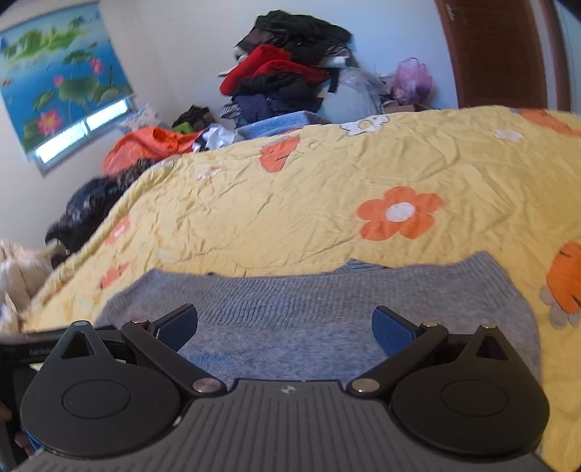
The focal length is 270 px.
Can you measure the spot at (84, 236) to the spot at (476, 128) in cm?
94.1 cm

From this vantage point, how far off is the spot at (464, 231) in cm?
21.6 cm

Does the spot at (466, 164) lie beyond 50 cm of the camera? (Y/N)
N

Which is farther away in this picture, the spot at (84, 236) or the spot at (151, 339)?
The spot at (84, 236)

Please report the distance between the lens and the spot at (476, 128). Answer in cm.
35.7 cm

